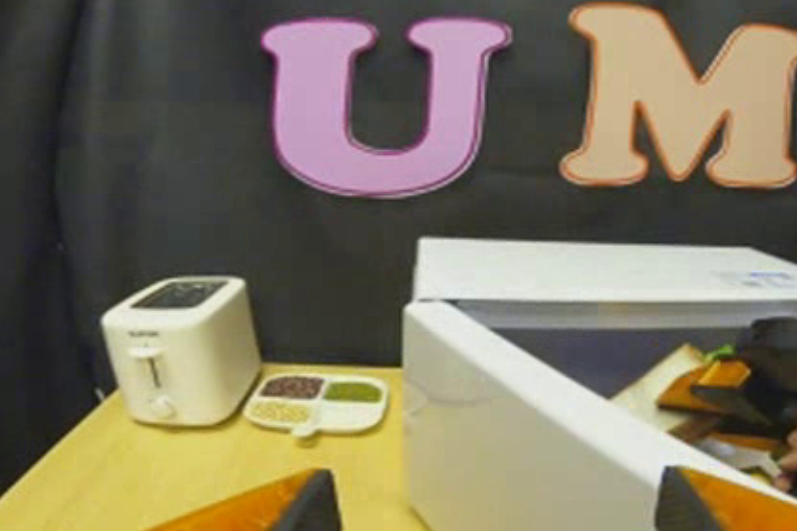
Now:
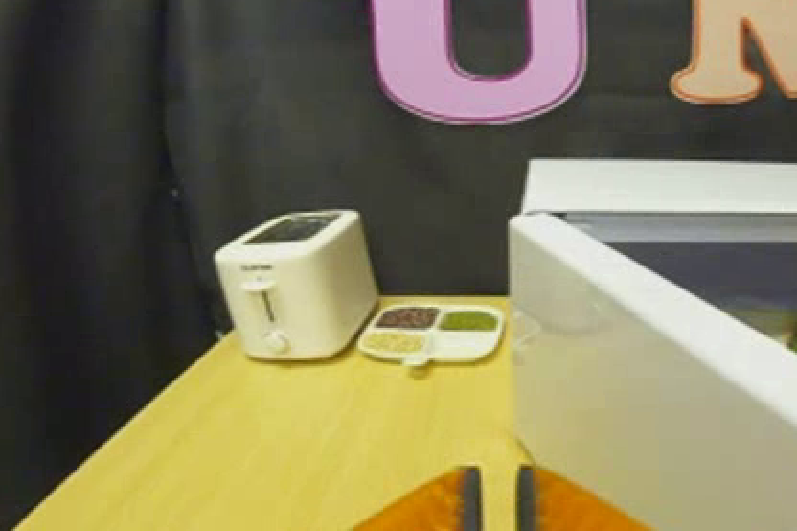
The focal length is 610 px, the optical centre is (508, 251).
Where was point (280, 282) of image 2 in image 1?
[167, 349]
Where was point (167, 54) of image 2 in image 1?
[69, 99]
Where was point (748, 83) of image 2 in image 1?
[634, 166]
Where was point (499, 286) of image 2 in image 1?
[386, 357]
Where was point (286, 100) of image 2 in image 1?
[181, 158]
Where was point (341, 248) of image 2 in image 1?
[228, 316]
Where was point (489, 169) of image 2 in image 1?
[377, 244]
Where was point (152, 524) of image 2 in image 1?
out of view
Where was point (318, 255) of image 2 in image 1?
[206, 324]
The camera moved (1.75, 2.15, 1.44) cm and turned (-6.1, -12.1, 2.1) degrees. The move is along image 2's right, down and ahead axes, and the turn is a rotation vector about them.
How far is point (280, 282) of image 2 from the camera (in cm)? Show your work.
Match in image 1: (167, 349)
Lens distortion: too large to triangulate
Depth: about 58.3 cm
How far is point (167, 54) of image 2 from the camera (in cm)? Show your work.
Match in image 1: (69, 99)
Lens distortion: too large to triangulate
Depth: about 70.0 cm
